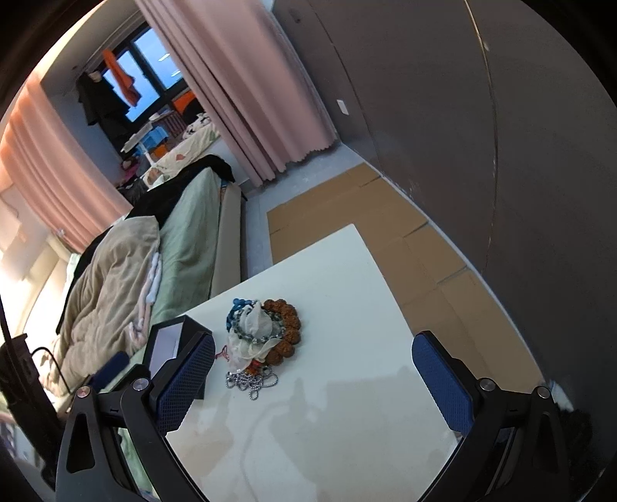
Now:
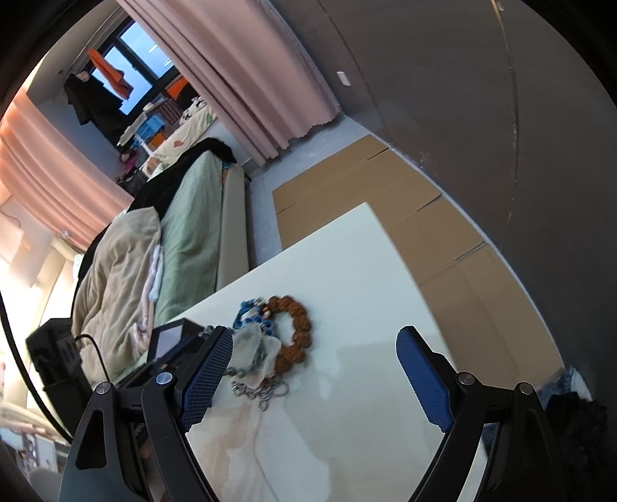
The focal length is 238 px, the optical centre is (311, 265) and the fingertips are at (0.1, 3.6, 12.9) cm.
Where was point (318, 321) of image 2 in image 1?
[307, 321]
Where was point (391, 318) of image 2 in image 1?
[375, 327]
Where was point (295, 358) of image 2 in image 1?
[286, 350]
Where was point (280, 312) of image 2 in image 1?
[273, 313]
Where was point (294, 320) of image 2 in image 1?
[286, 319]
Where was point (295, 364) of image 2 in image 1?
[285, 358]
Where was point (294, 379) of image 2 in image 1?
[284, 371]
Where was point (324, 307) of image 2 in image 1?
[312, 310]
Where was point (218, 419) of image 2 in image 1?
[209, 410]
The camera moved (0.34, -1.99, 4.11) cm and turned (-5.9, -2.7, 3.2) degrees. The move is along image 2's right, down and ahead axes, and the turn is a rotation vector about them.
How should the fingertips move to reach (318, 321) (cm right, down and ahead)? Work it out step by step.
Match in image 1: (307, 321)
Lens distortion: small
Corrected for the turn = (307, 321) rotated by (5.9, 2.7, -3.2) degrees = (321, 296)
Shift in y = 296 - 321 = -25 px
Pixels from centre = 296 - 265 = 31 px
Depth = (focal length * move down - pixels from centre * move ahead) / shift = (238 * (-1.99) - 31 * 4.11) / (-25) = (-473.62 - 127.41) / (-25) = -601.03 / (-25) = 24.0 cm
Right of the camera = (x - centre x) * depth / focal length = (318 - 311) * 24.0 / 238 = 0.7 cm
Down from the camera = (y - centre y) * depth / focal length = (321 - 265) * 24.0 / 238 = 5.6 cm
From the fingertips = (right, down, depth) - fingertips = (0.7, 5.6, 24.0) - (0.1, 3.6, 12.9) = (0.6, 2.0, 11.1) cm
Would the fingertips close on that exact spot? no
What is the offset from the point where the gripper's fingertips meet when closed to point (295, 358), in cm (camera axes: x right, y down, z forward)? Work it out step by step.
Match in image 1: (286, 350)
Lens distortion: small
Corrected for the turn = (286, 350) rotated by (5.9, 2.7, -3.2) degrees = (302, 324)
Shift in y = 324 - 358 = -34 px
Pixels from centre = 324 - 265 = 59 px
Depth = (focal length * move down - pixels from centre * move ahead) / shift = (238 * (-1.99) - 59 * 4.11) / (-34) = (-473.62 - 242.49) / (-34) = -716.11 / (-34) = 21.1 cm
Right of the camera ~ -1.5 cm
Down from the camera ~ 8.7 cm
From the fingertips = (right, down, depth) - fingertips = (-1.5, 8.7, 21.1) - (0.1, 3.6, 12.9) = (-1.6, 5.1, 8.2) cm
Would the fingertips close on that exact spot? no
